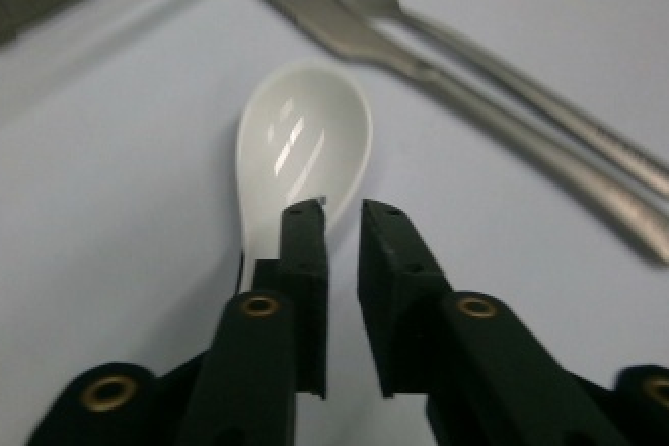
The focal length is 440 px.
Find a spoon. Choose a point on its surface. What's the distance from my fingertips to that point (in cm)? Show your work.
Where the fingertips would meet: pixel (339, 238), depth ≈ 11.4 cm
Spoon: pixel (303, 134), depth ≈ 14.3 cm
Ahead = object depth − fingertip depth = 14.3 − 11.4 = 2.9 cm
Right of the fingertips ≈ -0.9 cm
Down from the fingertips ≈ -3.1 cm
Straight-line distance = √(ahead² + right² + down²) = √(2.9² + (-0.9)² + (-3.1)²) = 4.3 cm
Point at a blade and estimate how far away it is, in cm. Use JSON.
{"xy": [315, 13], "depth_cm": 18.6}
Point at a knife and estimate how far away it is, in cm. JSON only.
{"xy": [647, 228], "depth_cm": 15.3}
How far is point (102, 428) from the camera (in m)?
0.050
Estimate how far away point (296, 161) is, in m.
0.137
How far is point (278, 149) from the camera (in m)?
0.137
